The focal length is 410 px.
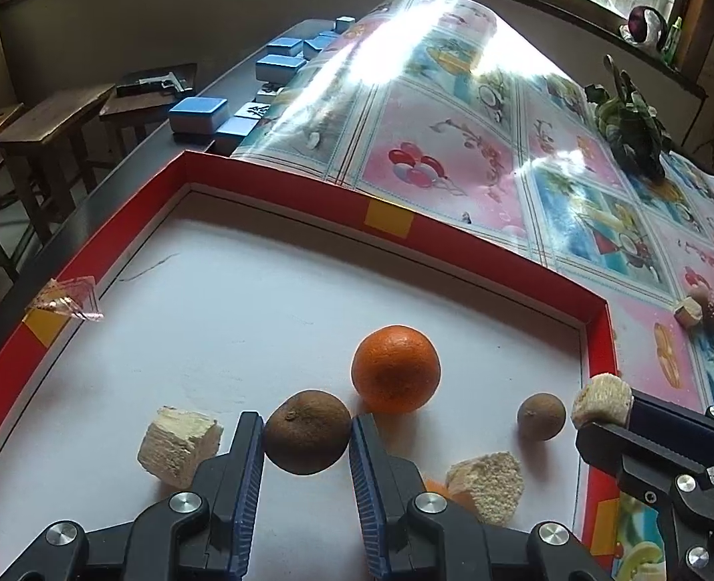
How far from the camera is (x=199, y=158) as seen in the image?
0.216 metres

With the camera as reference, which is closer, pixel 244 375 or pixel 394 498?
pixel 394 498

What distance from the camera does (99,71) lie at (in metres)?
1.187

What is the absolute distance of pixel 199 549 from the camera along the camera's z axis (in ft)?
0.210

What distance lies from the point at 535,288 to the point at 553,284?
1.1 centimetres

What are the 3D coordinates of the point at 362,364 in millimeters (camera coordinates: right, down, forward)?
(2, 27, 150)

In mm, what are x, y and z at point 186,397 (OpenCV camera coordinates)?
(-69, 43, 154)

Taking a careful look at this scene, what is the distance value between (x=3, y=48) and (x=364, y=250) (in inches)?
74.68

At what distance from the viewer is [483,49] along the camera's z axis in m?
0.414

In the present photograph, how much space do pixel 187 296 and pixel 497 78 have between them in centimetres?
40.0

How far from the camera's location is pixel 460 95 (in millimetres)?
351

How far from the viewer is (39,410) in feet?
0.436

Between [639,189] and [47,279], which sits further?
[639,189]

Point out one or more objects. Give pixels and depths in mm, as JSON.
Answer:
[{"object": "bright orange tangerine", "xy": [394, 369], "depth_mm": 147}, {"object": "shallow red-walled tray", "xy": [599, 320], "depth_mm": 207}, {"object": "beige cut block", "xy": [180, 445], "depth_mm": 116}, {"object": "small brown round fruit", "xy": [541, 418], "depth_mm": 162}, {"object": "wrinkled dark-brown round fruit", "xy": [307, 430], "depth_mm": 108}]

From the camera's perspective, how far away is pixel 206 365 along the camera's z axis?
0.540ft

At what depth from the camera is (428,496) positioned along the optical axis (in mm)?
79

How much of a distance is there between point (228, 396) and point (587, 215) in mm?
321

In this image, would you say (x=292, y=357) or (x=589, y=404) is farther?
(x=292, y=357)
